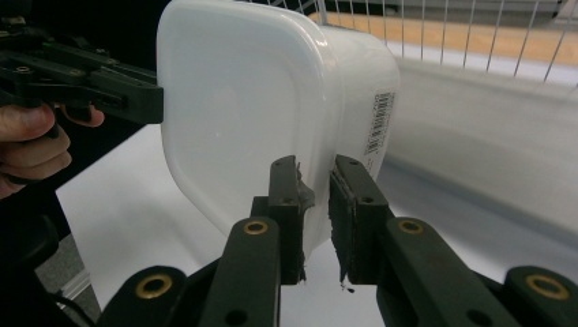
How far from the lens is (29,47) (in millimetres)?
196

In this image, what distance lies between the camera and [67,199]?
42.8cm

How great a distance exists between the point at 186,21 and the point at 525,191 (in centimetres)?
27.2

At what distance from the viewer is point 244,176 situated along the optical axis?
168 mm

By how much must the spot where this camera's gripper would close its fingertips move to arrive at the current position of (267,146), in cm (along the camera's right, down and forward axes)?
(-1.8, -1.4, 2.7)

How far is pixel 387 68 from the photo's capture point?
128 mm

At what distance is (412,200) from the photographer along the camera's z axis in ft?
0.89

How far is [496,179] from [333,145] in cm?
21.1

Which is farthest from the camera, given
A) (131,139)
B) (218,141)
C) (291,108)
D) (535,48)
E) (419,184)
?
(131,139)

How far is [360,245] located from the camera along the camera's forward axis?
0.250 ft

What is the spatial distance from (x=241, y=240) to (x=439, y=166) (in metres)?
0.25

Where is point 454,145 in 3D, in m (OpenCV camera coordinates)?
(0.157, -0.017, 0.278)

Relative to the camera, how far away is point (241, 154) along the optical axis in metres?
0.16

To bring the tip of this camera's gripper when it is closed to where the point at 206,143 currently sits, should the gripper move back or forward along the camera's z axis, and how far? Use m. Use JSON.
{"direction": "forward", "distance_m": 0.070}

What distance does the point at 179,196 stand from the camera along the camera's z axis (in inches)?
14.49

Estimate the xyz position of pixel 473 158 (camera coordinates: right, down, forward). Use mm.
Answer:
(165, -4, 263)

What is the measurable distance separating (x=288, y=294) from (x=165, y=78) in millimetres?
195

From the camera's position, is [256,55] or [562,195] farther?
[562,195]

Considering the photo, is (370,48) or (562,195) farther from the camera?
(562,195)

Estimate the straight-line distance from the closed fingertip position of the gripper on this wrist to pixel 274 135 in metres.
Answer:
0.03

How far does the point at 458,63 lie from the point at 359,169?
34.5cm

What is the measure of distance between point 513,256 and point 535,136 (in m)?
0.11

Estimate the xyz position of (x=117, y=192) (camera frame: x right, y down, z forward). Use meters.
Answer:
(-0.236, 0.041, 0.407)

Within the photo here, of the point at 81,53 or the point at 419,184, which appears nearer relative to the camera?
the point at 81,53

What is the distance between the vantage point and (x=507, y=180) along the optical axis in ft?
0.79

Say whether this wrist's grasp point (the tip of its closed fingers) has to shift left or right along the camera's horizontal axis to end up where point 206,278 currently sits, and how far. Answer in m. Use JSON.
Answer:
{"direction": "left", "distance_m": 0.025}

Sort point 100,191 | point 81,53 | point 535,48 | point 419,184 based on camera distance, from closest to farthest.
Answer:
point 81,53 < point 419,184 < point 535,48 < point 100,191
